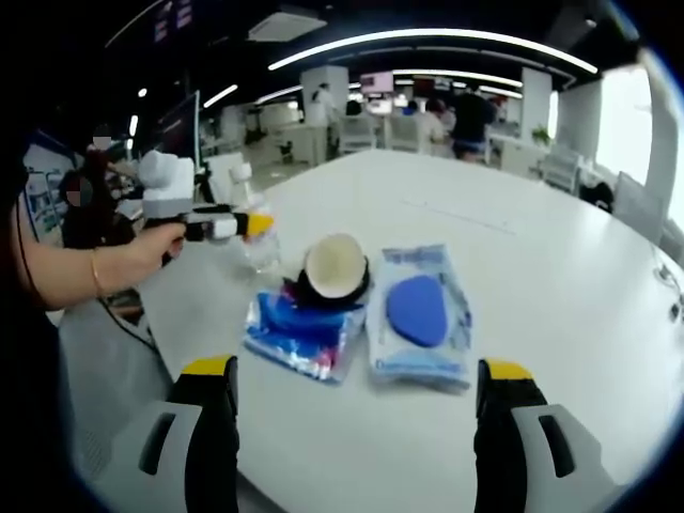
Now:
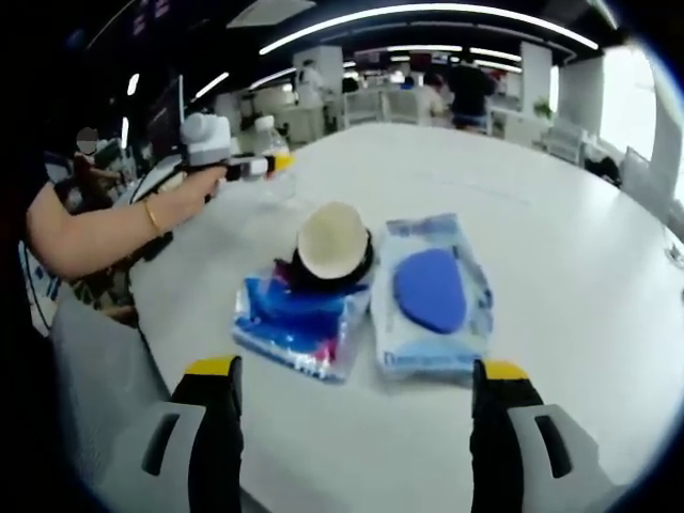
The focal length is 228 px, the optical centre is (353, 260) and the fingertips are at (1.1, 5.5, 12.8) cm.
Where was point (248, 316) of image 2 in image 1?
[258, 326]
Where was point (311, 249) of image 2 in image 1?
[317, 272]
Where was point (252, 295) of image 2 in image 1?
[263, 308]
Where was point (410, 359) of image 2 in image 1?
[397, 365]
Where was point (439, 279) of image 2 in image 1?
[425, 301]
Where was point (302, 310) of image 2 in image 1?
[308, 323]
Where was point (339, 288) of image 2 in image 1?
[339, 305]
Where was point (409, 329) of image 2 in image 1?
[398, 342]
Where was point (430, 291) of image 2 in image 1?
[416, 311]
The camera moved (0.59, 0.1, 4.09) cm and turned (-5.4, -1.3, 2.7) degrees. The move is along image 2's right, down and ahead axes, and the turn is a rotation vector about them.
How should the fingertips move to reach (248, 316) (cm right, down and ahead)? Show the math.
In image 1: (258, 326)
Lens distortion: small
Corrected for the turn = (258, 326) rotated by (5.4, 1.3, -2.7) degrees = (269, 307)
Parallax in x = 269 - 248 = 21 px
Pixels from centre = 269 - 353 = -84 px
Depth = (focal length · move right - pixels from centre · move ahead) / parallax = (228 · 0.59 - (-84) · 4.09) / 21 = (134.52 - (-343.56)) / 21 = 478.08 / 21 = 22.8 cm
Right of the camera ≈ -11.7 cm
Down from the camera ≈ 6.2 cm
From the fingertips = (right, down, depth) - fingertips = (-11.7, 6.2, 22.8) - (1.1, 5.5, 12.8) = (-12.8, 0.7, 10.0) cm
Between the fingers? no
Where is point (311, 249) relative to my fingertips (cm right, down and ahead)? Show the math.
In image 1: (317, 272)
Lens distortion: too large to triangulate
Depth by eye ≈ 22.0 cm
Right of the camera = (x - centre x) · depth / focal length = (311 - 353) · 22.0 / 228 = -4.1 cm
Down from the camera = (y - centre y) · depth / focal length = (249 - 260) · 22.0 / 228 = -1.1 cm
From the fingertips = (right, down, depth) - fingertips = (-4.1, -1.1, 22.0) - (1.1, 5.5, 12.8) = (-5.2, -6.6, 9.2) cm
Between the fingers? no
